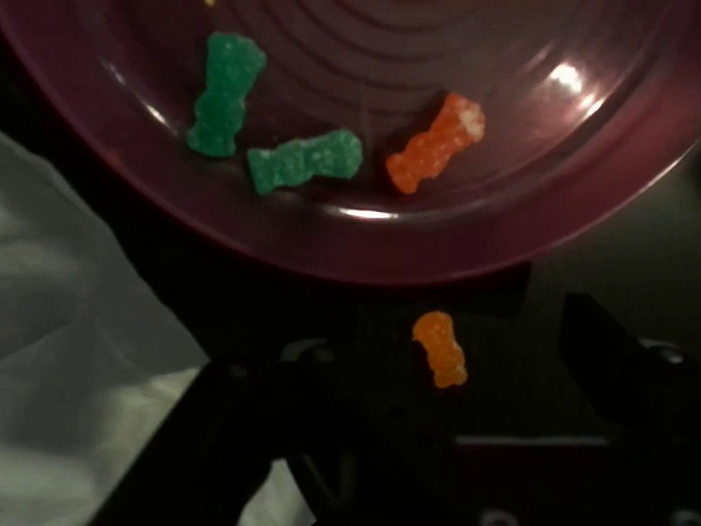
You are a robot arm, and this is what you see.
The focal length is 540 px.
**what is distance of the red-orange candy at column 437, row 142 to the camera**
5.6 in

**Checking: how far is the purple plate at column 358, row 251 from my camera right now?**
5.8 in

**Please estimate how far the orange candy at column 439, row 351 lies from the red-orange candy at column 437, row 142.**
2.7 in

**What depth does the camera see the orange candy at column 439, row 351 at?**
6.9 in

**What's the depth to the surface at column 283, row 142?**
5.6 in

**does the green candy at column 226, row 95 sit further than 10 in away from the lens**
no

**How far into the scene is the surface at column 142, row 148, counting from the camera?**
5.1 in

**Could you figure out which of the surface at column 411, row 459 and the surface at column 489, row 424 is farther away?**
the surface at column 489, row 424

